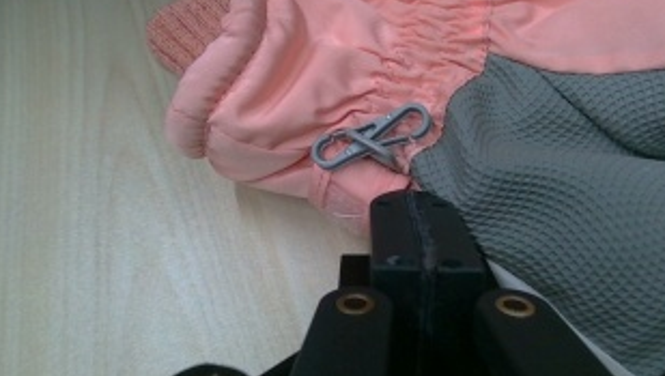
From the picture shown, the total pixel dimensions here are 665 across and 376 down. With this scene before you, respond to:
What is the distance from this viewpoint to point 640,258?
8.1 cm

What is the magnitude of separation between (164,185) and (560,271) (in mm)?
117

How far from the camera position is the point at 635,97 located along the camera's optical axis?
0.288 feet

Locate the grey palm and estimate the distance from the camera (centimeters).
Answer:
[638,194], 8.2 centimeters

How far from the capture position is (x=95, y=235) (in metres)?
0.146

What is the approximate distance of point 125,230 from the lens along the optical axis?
0.475 feet

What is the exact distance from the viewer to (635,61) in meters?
0.089

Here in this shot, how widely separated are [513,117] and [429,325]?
0.158 feet

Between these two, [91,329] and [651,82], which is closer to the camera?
[651,82]

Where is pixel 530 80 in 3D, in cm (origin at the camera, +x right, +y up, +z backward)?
(4.1, 2.2, -9.5)

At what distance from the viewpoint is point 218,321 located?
12.7 centimetres

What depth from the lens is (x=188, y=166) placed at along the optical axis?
15.4cm

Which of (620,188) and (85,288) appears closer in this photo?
(620,188)

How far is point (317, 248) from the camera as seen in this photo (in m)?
0.133

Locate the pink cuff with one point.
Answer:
(336, 76)

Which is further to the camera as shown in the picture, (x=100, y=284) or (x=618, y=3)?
(x=100, y=284)

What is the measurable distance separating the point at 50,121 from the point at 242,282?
3.90 inches

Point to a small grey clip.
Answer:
(375,140)

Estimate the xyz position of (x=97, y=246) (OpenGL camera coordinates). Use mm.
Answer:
(-70, -17, -144)

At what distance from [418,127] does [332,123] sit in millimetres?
21
